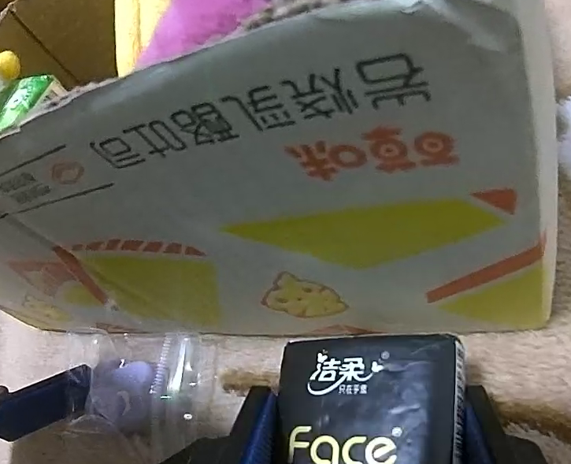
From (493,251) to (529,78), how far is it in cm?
4.4

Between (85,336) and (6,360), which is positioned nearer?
(85,336)

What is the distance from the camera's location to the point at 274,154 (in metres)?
0.075

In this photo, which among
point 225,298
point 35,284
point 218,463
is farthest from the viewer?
point 35,284

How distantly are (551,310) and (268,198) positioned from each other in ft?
0.286

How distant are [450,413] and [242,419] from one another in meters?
0.046

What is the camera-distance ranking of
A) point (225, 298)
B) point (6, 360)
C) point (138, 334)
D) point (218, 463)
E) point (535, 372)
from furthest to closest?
1. point (6, 360)
2. point (138, 334)
3. point (225, 298)
4. point (535, 372)
5. point (218, 463)

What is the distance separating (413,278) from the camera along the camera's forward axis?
104 millimetres

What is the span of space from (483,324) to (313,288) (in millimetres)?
47

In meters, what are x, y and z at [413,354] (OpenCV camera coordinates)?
(0.029, 0.028, 0.107)

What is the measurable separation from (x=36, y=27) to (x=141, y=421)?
0.695 ft

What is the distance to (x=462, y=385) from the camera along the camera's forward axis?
102mm

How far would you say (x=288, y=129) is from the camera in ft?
0.229

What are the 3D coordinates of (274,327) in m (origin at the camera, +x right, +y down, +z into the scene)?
(-0.004, 0.029, 0.149)

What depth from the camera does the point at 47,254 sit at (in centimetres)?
13.0

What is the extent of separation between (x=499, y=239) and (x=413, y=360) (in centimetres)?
3.7

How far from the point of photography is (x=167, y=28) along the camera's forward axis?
7.5cm

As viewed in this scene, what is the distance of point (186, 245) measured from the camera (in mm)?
109

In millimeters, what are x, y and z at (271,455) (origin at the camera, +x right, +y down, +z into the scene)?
(-5, 52, 106)

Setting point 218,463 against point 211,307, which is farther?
point 211,307

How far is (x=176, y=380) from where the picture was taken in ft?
0.542

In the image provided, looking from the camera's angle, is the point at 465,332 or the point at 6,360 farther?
the point at 6,360

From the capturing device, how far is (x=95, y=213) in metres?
0.102
